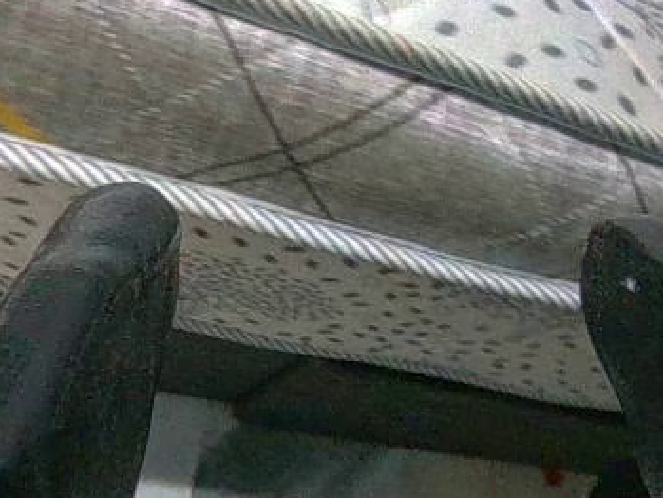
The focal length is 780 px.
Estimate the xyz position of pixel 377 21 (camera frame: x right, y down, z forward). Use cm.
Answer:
(1.5, -7.1, 23.7)

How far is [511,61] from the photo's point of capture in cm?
25.3

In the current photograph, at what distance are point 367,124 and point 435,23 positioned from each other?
0.139 feet

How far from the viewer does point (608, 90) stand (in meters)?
0.267

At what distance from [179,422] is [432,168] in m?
0.408

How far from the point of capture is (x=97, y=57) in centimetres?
21.6

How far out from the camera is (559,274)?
0.291 m

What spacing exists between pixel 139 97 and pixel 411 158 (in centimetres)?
8.7

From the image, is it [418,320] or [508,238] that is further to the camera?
[418,320]

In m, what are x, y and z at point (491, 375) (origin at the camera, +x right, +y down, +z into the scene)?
(0.082, 0.065, 0.401)

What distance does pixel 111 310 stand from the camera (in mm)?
72

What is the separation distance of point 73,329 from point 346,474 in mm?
598

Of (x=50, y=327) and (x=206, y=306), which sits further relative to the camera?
(x=206, y=306)

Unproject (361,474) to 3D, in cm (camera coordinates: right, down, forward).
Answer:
(2.5, 18.3, 64.2)

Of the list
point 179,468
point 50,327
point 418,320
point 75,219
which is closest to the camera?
point 50,327

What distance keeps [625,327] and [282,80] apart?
0.511 feet

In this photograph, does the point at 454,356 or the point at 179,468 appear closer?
the point at 454,356

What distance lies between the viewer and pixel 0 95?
0.728 ft

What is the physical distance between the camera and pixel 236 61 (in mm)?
222

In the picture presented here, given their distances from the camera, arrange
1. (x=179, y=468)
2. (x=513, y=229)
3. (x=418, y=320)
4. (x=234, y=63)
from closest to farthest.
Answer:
1. (x=234, y=63)
2. (x=513, y=229)
3. (x=418, y=320)
4. (x=179, y=468)

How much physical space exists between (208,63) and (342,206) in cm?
6.7

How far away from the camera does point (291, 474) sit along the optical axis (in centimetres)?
61.9

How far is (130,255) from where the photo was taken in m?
0.079
